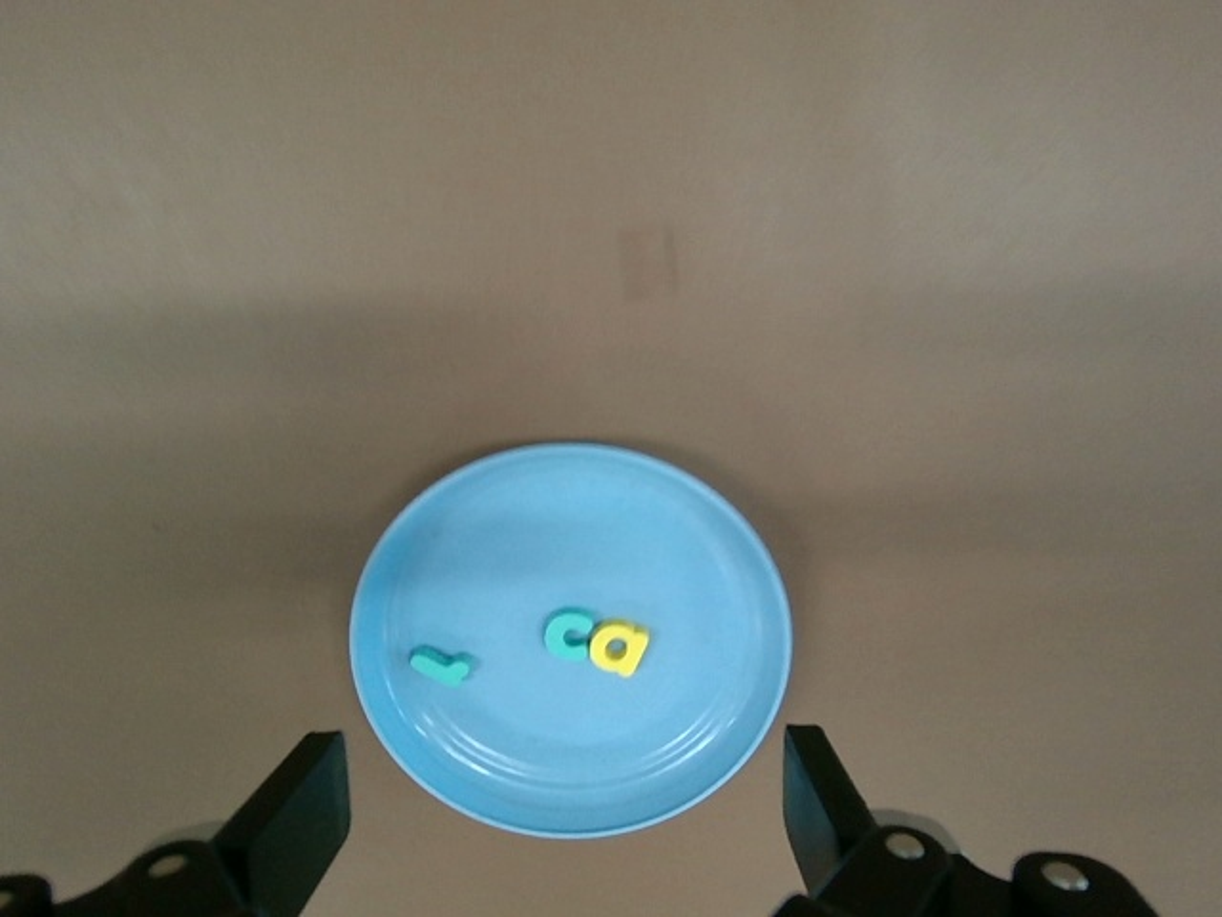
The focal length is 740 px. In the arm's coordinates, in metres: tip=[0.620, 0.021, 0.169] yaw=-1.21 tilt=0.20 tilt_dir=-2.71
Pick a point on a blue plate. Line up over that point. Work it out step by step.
Blue plate: pixel (548, 746)
Spot straight below the gripper: (586, 496)
Offset right in the picture ≈ -0.024 m
Offset up in the picture ≈ -0.129 m
Picture right, in the arm's axes = (cos(yaw), sin(yaw)) = (cos(-1.21), sin(-1.21)) = (0.353, -0.936)
Picture up, in the arm's axes = (-sin(yaw), cos(yaw)) = (0.936, 0.353)
Move = offset right × picture right + offset up × picture up = -0.024 × (0.353, -0.936) + (-0.129) × (0.936, 0.353) = (-0.129, -0.023) m
Goal = tip + move = (0.620, 0.021) + (-0.129, -0.023) = (0.491, -0.002) m
Length of the move = √((-0.129)² + (-0.023)²) = 0.131 m
Lined up to begin with (within 0.02 m)? 0.131 ≥ 0.02, so no
